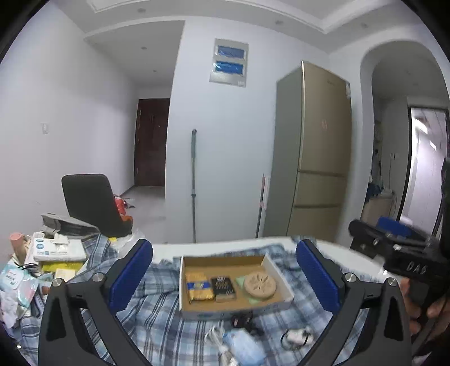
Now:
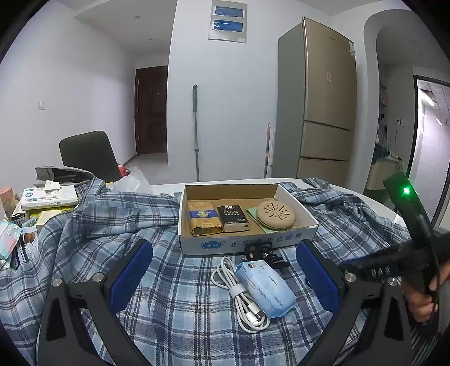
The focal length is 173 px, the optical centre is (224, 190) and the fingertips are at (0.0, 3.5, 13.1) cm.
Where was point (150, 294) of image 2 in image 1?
[161, 350]
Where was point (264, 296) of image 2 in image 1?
[240, 356]
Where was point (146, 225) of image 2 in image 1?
[152, 292]
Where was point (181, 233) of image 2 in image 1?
[181, 303]
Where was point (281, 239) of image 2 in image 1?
[261, 310]
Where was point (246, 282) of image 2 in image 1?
[229, 346]
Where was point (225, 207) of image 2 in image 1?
[217, 279]
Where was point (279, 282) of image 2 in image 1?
[252, 346]
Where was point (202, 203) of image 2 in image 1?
[198, 275]
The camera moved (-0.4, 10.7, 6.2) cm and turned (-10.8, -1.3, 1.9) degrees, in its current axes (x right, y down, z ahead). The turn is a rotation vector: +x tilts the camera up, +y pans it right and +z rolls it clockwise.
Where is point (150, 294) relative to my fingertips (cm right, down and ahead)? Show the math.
In image 1: (161, 350)
Lens distortion: too large to triangulate
Depth ≈ 16.8 cm
Right of the camera ≈ -9.0 cm
Down from the camera ≈ 12.7 cm
Offset = (right, down, depth) - fingertips = (-9.0, 12.7, 16.8) - (0.0, 3.5, 13.1) = (-9.0, 9.2, 3.7) cm
Between the fingers? no
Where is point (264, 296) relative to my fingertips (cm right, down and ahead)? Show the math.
In image 1: (240, 356)
Lens distortion: too large to triangulate
Depth ≈ 15.6 cm
Right of the camera ≈ 4.2 cm
Down from the camera ≈ 11.3 cm
Offset = (right, down, depth) - fingertips = (4.2, 11.3, 15.6) - (0.0, 3.5, 13.1) = (4.2, 7.8, 2.5) cm
Between the fingers? no
